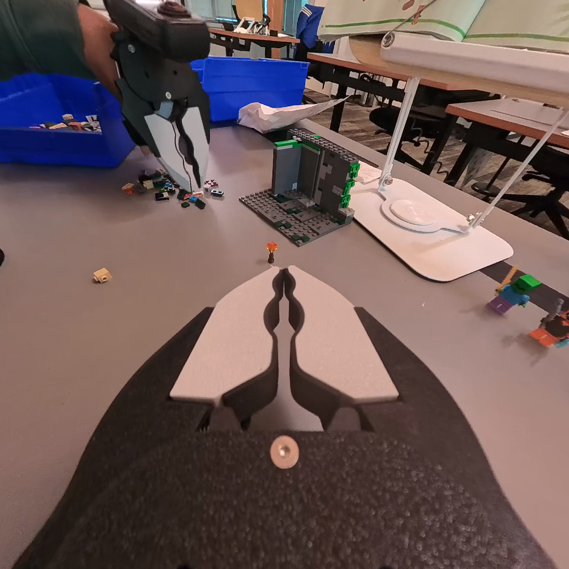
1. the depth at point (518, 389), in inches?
It's roughly 7.2 in from the lens.
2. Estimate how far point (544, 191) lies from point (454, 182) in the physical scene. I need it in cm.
That's roughly 143.9 cm.
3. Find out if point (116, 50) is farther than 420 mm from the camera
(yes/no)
No.
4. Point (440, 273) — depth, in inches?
It's 10.3 in away.
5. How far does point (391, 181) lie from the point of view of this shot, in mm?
Somewhere near 368 mm.
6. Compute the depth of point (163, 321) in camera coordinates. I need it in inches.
Depth: 7.7 in.
